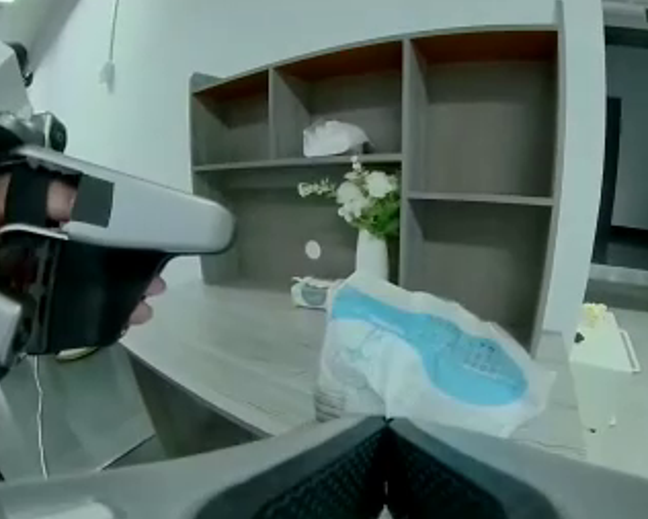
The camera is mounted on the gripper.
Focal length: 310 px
range to the crumpled blue-and-white wrapper located at (419, 349) ... 0.118 metres.
range to pixel (540, 308) ... 0.434 metres.
range to pixel (275, 226) ... 0.882 metres.
range to pixel (610, 64) ... 2.186 metres.
range to pixel (474, 462) ... 0.064 metres.
range to pixel (528, 390) ... 0.100 metres.
pixel (515, 161) distance to camera ... 0.491 metres.
